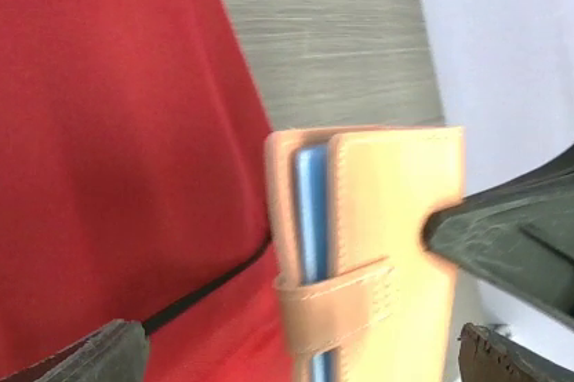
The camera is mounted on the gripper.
Q1. Would the tan notebook have to move rightward in the picture to reach its centre?
A1. No.

Q2. If the image were rotated 180 degrees, which side would the tan notebook be on, left or right?
A2. Left.

